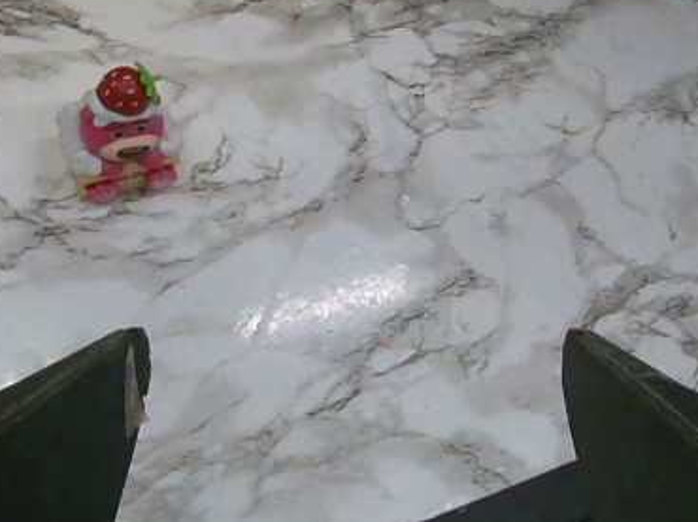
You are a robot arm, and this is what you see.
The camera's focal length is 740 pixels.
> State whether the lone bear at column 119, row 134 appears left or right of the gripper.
left
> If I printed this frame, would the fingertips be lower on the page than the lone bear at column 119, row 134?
yes
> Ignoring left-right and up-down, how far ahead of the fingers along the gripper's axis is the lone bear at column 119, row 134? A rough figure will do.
17 centimetres
